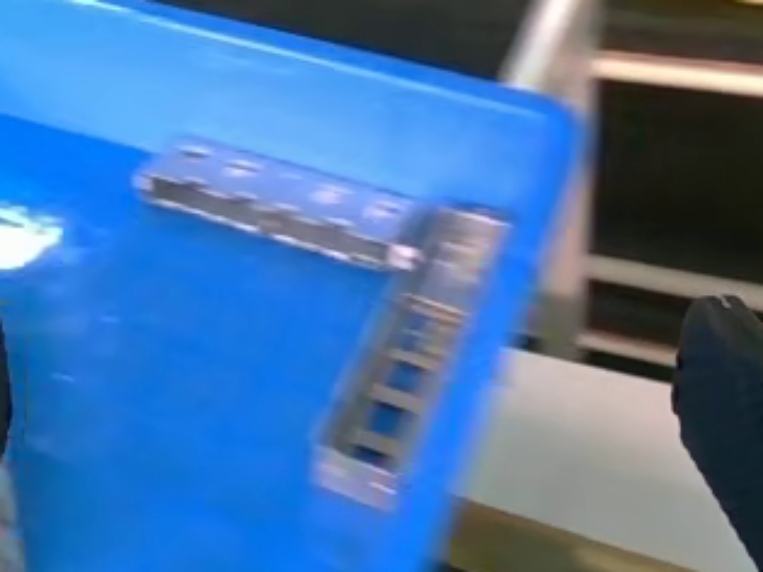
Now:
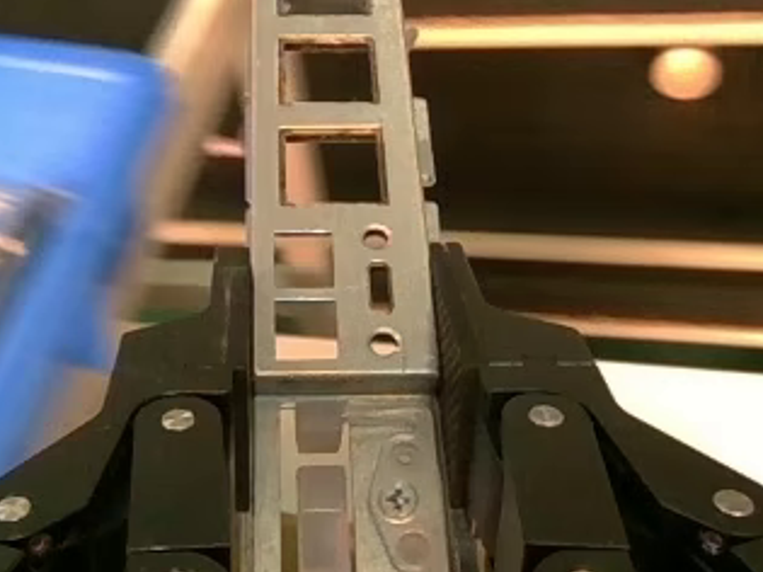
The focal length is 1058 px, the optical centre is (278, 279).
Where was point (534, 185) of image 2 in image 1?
out of view
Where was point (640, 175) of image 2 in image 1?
out of view
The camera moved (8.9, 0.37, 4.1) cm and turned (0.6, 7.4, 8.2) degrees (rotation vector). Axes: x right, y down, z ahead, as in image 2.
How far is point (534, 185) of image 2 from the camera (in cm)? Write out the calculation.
Same point in image 1: out of view, so can't triangulate
Depth: about 124.8 cm
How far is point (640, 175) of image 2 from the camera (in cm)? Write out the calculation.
Same point in image 1: out of view, so can't triangulate
Depth: about 125.5 cm
